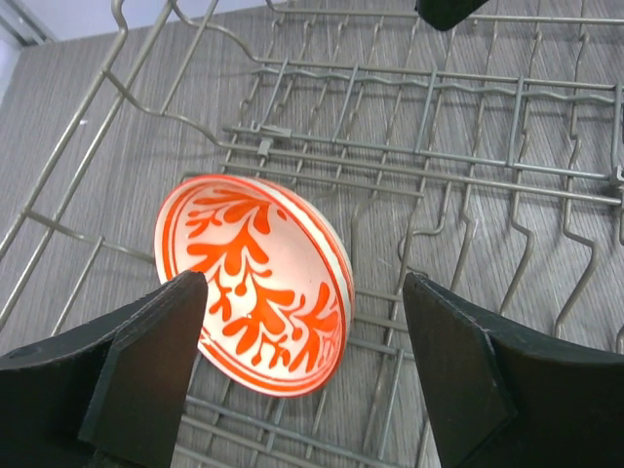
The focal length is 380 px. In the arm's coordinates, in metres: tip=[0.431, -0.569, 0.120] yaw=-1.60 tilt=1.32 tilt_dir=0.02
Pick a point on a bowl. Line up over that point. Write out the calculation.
Bowl: at (255, 284)
Going straight down, the gripper lands at: (327, 315)
Offset right in the picture ~ -0.046 m
Offset up in the picture ~ 0.025 m
Picture right, in the arm's axes = (cos(yaw), sin(yaw)) = (cos(-1.60), sin(-1.60)) = (-0.029, -1.000)
Picture up, in the arm's axes = (-sin(yaw), cos(yaw)) = (1.000, -0.029)
Move = offset right * picture right + offset up * picture up = -0.046 * (-0.029, -1.000) + 0.025 * (1.000, -0.029) = (0.026, 0.045) m
Goal = tip + move = (0.431, -0.569) + (0.026, 0.045) = (0.457, -0.524) m
Distance to move = sqrt(0.026**2 + 0.045**2) = 0.052 m
Already lined up (within 0.02 m)? 0.052 >= 0.02, so no
